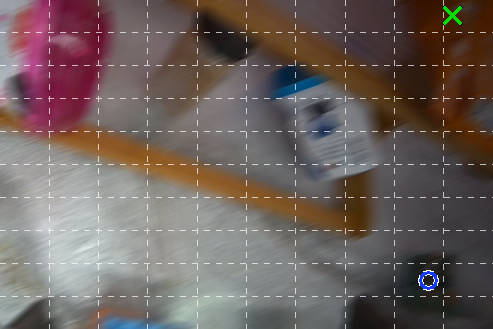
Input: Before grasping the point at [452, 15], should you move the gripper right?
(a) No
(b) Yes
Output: (b)
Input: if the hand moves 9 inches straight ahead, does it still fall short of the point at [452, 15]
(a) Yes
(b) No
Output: (b)
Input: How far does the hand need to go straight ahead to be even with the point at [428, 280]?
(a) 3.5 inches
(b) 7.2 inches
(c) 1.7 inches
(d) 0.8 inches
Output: (b)
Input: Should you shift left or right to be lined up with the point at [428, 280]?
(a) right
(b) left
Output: (a)
